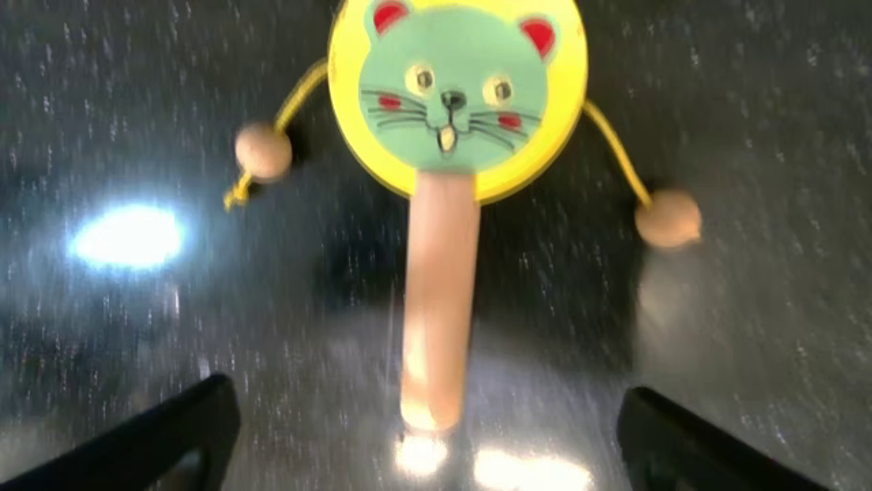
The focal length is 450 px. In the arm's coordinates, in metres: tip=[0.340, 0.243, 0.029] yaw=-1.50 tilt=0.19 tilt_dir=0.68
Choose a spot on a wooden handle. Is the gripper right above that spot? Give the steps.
Wooden handle: at (436, 300)
Where the gripper would land: (435, 386)
Gap right in the image: about -0.001 m
Gap up in the image: about 0.020 m
Image right, in the arm's axes = (cos(yaw), sin(yaw)) = (cos(-1.50), sin(-1.50)) = (0.071, -0.997)
Image up, in the arm's axes = (-sin(yaw), cos(yaw)) = (0.997, 0.071)
Move = gap right * image right + gap up * image up = -0.001 * (0.071, -0.997) + 0.020 * (0.997, 0.071) = (0.020, 0.002) m
Target = tip + move = (0.340, 0.243) + (0.020, 0.002) = (0.360, 0.245) m
Length of the move = sqrt(0.020^2 + 0.002^2) = 0.02010 m
Lined up (within 0.02 m)? 0.02010 >= 0.02, so no
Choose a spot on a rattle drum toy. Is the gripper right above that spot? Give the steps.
Rattle drum toy: at (457, 96)
Where the gripper would land: (435, 386)
Gap right in the image: about 0.002 m
Gap up in the image: about 0.061 m
Image right, in the arm's axes = (cos(yaw), sin(yaw)) = (cos(-1.50), sin(-1.50)) = (0.071, -0.997)
Image up, in the arm's axes = (-sin(yaw), cos(yaw)) = (0.997, 0.071)
Move = gap right * image right + gap up * image up = 0.002 * (0.071, -0.997) + 0.061 * (0.997, 0.071) = (0.061, 0.002) m
Target = tip + move = (0.340, 0.243) + (0.061, 0.002) = (0.401, 0.245) m
Length of the move = sqrt(0.061^2 + 0.002^2) = 0.061 m
Lined up (within 0.02 m)? 0.061 >= 0.02, so no
